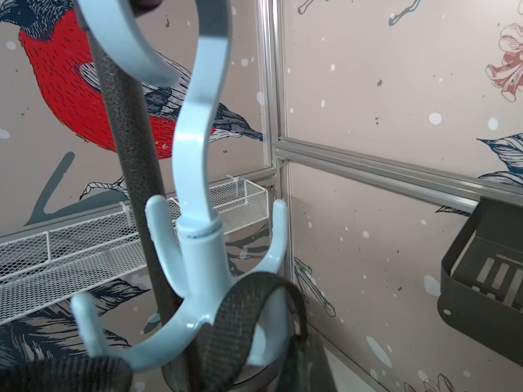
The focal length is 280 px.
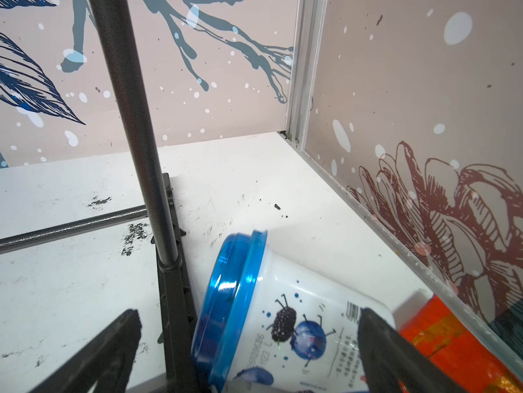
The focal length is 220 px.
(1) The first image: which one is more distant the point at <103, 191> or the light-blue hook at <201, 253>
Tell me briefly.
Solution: My answer is the point at <103, 191>.
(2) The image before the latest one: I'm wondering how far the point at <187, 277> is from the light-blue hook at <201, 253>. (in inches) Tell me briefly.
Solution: I'd say 0.8 inches.
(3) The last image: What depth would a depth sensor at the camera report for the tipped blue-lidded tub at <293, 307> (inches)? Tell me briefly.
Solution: It's 5.1 inches away.
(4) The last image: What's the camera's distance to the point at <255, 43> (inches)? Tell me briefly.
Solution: It's roughly 16.5 inches from the lens.
